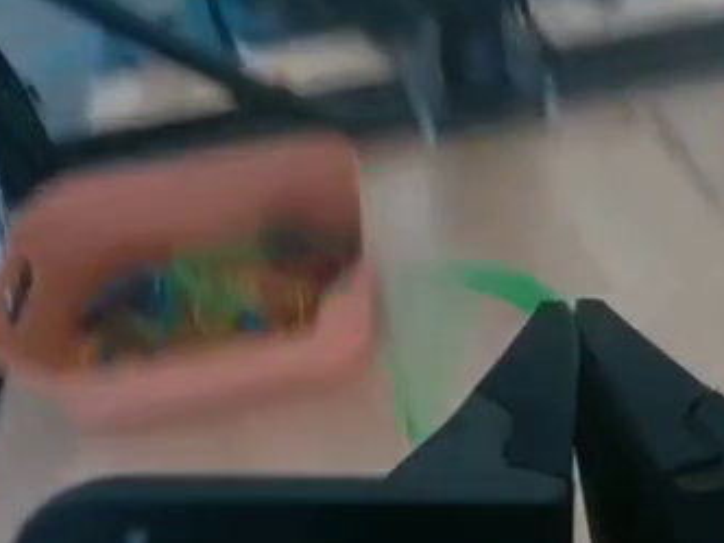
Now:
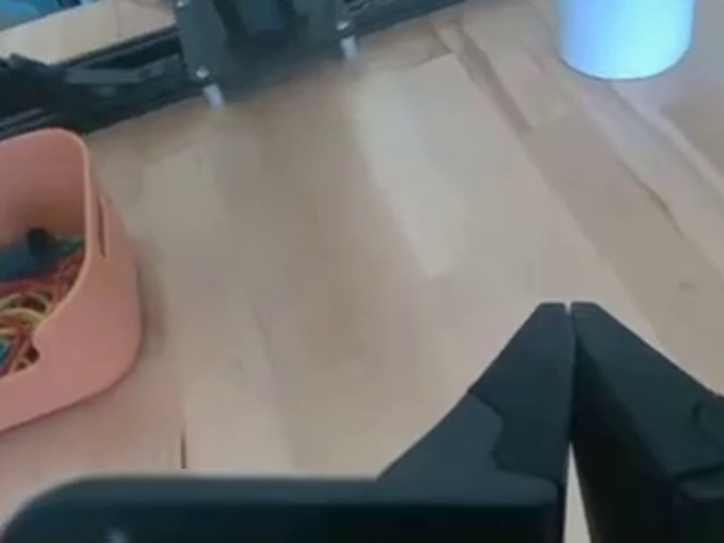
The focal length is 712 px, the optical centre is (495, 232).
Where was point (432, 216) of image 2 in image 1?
[631, 261]
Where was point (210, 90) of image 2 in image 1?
[425, 126]
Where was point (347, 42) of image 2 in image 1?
[551, 105]
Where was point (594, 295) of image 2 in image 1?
out of view
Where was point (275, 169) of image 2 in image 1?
[484, 202]
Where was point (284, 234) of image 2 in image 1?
[495, 258]
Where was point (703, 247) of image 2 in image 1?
out of view
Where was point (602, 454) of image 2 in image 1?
on the gripper
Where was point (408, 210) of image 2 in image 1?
[609, 253]
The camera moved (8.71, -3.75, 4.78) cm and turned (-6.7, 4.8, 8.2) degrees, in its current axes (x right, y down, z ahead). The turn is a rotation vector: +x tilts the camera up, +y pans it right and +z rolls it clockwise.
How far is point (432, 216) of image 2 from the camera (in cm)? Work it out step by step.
In image 1: (631, 261)
Lens distortion: small
Corrected for the turn = (631, 261) rotated by (6.7, -4.8, -8.2) degrees = (567, 163)
Disparity in x = 567 − 432 = 135 px
Pixels from centre = 567 − 495 = 72 px
Depth = (focal length × move right − pixels from centre × move ahead) / disparity = (712 × 8.71 − 72 × 4.78) / 135 = (6201.52 − 344.16) / 135 = 5857.36 / 135 = 43.4 cm
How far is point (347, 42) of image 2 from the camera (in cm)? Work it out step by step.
In image 1: (551, 105)
Lens distortion: small
Corrected for the turn = (551, 105) rotated by (6.7, -4.8, -8.2) degrees = (467, 15)
Disparity in x = 467 − 347 = 120 px
Pixels from centre = 467 − 495 = -28 px
Depth = (focal length × move right − pixels from centre × move ahead) / disparity = (712 × 8.71 − (-28) × 4.78) / 120 = (6201.52 − (-133.84)) / 120 = 6335.36 / 120 = 52.8 cm
